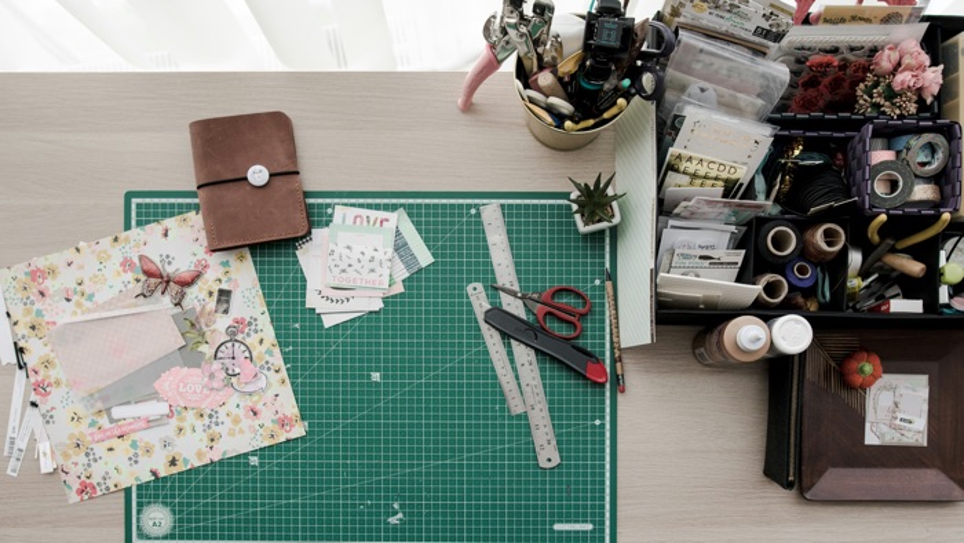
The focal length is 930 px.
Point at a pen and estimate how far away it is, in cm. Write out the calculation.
Pixel: (614, 332)
Opposite edges: (608, 268), (623, 392)
Size in the image = √((623 - 608)² + (392 - 268)²) = 125 px
Actual size ≈ 14.9 cm
Depth = focal length · actual size / size in the image = 930 · 14.9 / 125 = 110.9 cm
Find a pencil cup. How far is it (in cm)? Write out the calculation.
Pixel: (551, 131)
Opposite edges: (517, 95), (588, 144)
Size in the image = √((588 - 517)² + (144 - 95)²) = 86 px
Actual size ≈ 10.0 cm
Depth = focal length · actual size / size in the image = 930 · 10.0 / 86 = 108.1 cm
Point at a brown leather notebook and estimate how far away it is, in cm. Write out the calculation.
Pixel: (248, 179)
Opposite edges: (234, 116), (262, 241)
Size in the image = √((262 - 234)² + (241 - 116)²) = 128 px
Actual size ≈ 15.1 cm
Depth = focal length · actual size / size in the image = 930 · 15.1 / 128 = 109.7 cm
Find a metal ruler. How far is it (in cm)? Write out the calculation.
Pixel: (521, 350)
Opposite edges: (488, 204), (551, 466)
Size in the image = √((551 - 488)² + (466 - 204)²) = 269 px
Actual size ≈ 32.2 cm
Depth = focal length · actual size / size in the image = 930 · 32.2 / 269 = 111.3 cm
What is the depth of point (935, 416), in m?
1.10
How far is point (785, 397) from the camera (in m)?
1.07
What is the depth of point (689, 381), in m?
1.12
